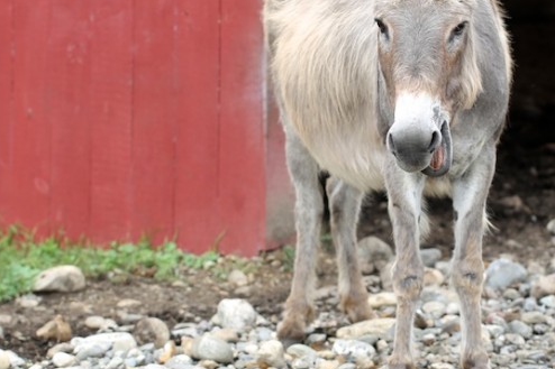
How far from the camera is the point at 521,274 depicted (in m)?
14.1

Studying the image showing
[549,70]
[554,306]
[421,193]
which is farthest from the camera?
[549,70]

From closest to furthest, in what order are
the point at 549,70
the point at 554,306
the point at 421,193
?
the point at 421,193
the point at 554,306
the point at 549,70

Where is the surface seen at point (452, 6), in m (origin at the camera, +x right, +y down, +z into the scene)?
(0.61, -0.63, 10.01)

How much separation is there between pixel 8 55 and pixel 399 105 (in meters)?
6.04

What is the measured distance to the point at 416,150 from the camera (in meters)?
9.42

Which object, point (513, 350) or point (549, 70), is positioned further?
point (549, 70)

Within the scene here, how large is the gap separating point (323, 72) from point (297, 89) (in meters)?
0.47

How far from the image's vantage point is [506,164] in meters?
17.9

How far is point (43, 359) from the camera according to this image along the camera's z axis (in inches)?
481

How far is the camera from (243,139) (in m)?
14.8

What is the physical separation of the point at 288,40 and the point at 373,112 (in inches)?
60.3

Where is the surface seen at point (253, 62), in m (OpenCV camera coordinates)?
(-0.12, -0.63, 14.65)

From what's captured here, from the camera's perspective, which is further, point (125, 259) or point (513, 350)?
point (125, 259)

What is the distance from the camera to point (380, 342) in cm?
1257

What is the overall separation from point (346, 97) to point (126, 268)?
10.2 ft

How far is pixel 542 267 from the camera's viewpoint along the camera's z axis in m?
14.5

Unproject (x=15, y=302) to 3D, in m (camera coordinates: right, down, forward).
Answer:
(-1.26, 0.56, 13.72)

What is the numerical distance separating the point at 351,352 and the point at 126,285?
2.27 m

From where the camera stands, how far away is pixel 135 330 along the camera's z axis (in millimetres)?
12871

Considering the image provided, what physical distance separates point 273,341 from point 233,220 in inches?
102

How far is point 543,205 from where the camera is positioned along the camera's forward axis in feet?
53.7

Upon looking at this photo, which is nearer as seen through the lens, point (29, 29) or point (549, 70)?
point (29, 29)
